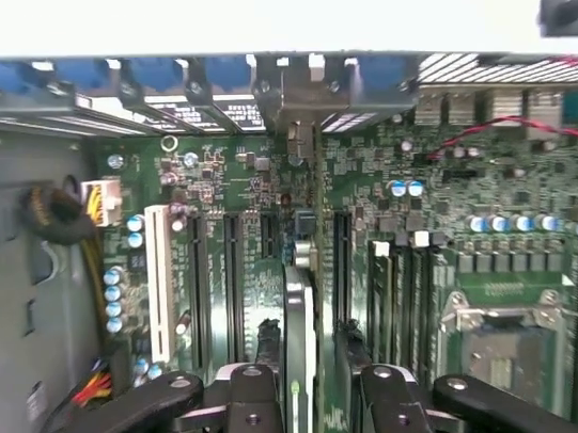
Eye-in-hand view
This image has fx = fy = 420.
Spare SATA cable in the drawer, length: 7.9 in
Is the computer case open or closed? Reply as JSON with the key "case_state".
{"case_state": "open"}
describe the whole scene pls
The inside of an open computer case is seen from above, with a green circuit board full of slots, capacitors and connectors. Black gripper fingers come in from the bottom edge on either side of an upright card. Metal slot brackets run along the top, and bundled cables sit at the left.
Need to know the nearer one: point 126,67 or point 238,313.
The closer one is point 126,67.
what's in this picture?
A wrist-camera view of a black two-fingered gripper over a green motherboard inside a metal computer case, with an upright card between the fingers.
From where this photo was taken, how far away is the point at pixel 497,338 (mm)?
Its depth is about 246 mm.
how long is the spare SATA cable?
The spare SATA cable is 7.9 in long.
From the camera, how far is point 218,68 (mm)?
Close to 111 mm.
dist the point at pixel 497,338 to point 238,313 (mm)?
They're about 152 mm apart.
